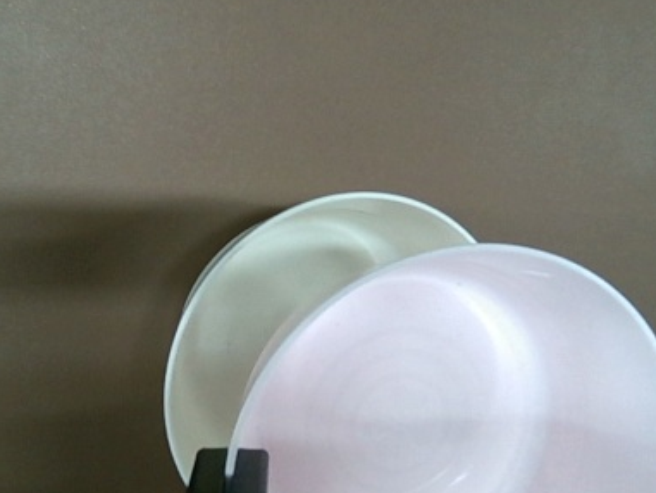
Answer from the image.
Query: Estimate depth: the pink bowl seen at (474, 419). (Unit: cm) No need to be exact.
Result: 20cm, roughly.
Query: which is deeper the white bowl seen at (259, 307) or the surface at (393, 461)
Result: The white bowl seen at (259, 307), it's more distant.
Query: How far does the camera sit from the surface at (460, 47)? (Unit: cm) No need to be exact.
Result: Close to 25cm.
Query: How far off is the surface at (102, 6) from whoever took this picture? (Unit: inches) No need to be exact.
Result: The camera is 8in from the surface at (102, 6).
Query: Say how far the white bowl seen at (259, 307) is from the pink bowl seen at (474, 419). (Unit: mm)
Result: It's about 81mm.
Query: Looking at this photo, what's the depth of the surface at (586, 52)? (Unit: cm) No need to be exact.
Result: I'd estimate 28cm.
